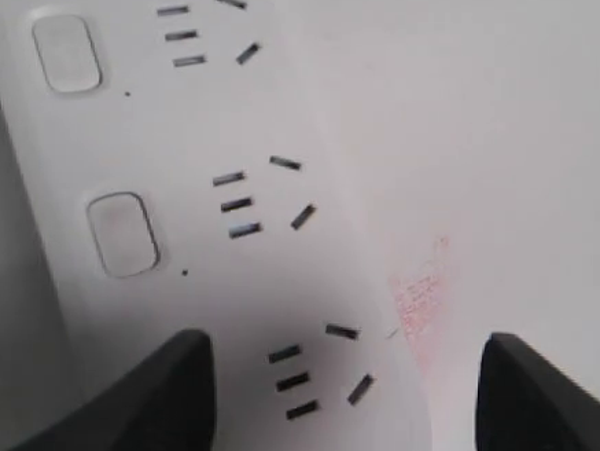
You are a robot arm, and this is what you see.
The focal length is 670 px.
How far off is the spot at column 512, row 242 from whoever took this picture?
It's roughly 207 mm from the lens.
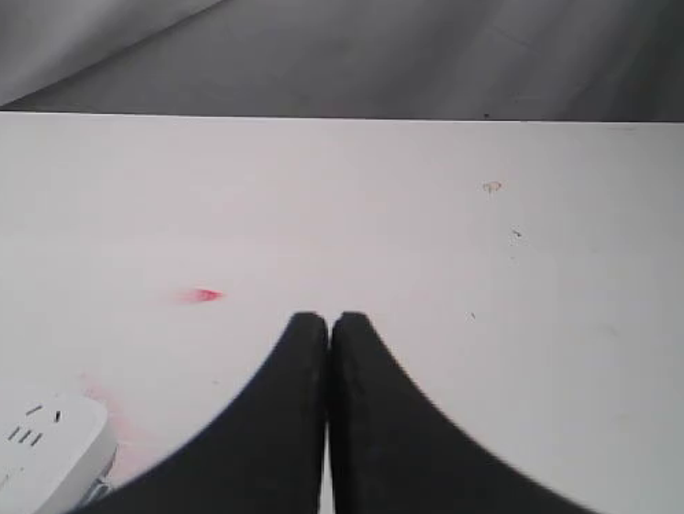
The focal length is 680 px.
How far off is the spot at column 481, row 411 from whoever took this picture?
It's roughly 358 mm from the lens.
